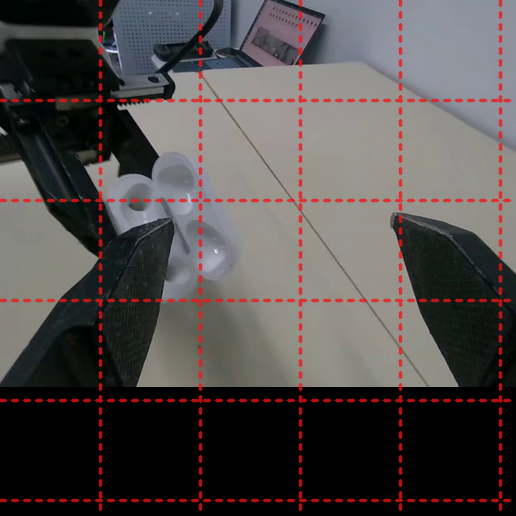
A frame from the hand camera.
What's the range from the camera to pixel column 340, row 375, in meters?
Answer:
0.221 m
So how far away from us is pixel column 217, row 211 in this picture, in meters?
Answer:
0.113 m
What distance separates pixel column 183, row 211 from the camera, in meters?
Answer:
0.120 m
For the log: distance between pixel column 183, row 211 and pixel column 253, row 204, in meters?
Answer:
0.222 m
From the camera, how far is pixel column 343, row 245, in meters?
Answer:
0.314 m
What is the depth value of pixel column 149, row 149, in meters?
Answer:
0.156 m
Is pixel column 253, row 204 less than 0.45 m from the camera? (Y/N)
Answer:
Y
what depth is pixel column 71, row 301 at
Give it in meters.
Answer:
0.061 m
